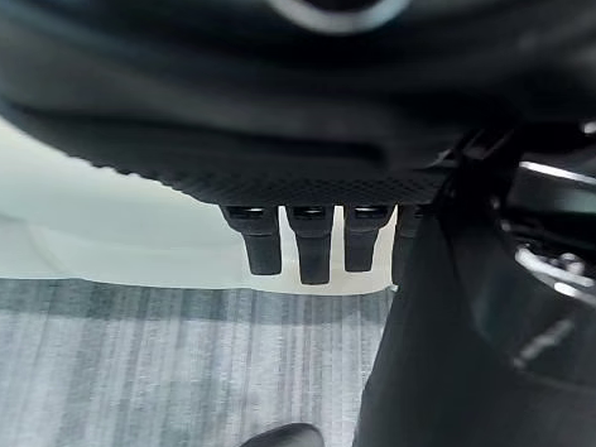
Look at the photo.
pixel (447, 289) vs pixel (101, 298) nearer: Pixel (447, 289)
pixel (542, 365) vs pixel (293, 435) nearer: Pixel (542, 365)
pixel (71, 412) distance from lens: 601 millimetres
